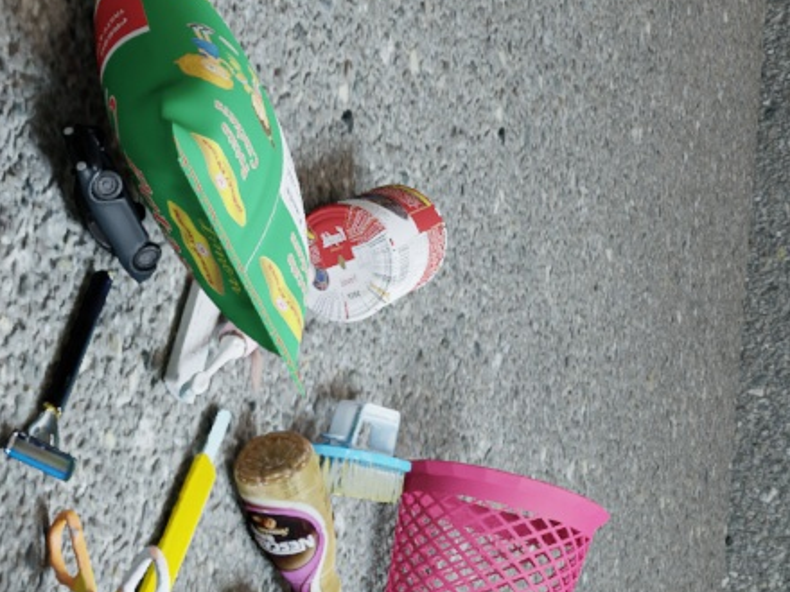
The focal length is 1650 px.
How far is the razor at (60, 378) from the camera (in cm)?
95.0
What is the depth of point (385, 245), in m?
1.206
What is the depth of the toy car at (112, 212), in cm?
95.7
